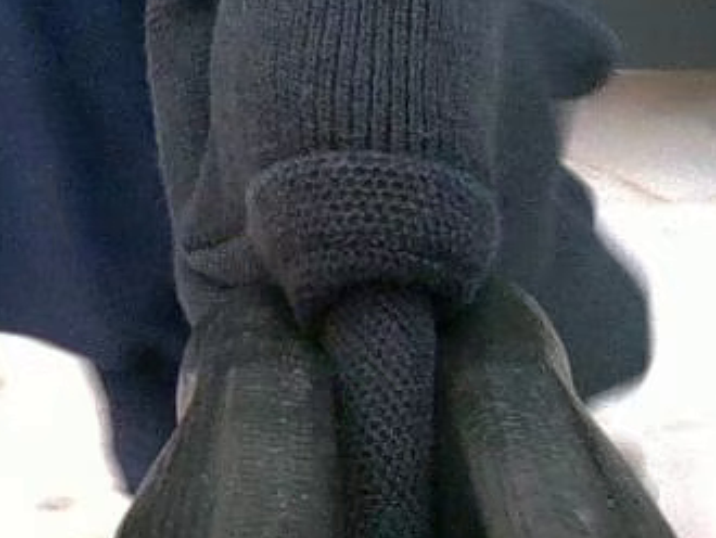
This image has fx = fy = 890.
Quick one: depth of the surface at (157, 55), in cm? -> Approximately 12.6cm.
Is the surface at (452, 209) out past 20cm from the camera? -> Nope.
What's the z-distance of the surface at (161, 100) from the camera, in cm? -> Approximately 12.5cm.
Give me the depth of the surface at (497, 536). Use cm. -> Approximately 5.8cm.
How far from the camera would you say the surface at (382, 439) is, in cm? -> Approximately 6.9cm.
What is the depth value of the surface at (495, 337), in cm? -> Approximately 7.4cm.
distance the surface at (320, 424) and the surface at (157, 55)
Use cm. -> Approximately 7.8cm.
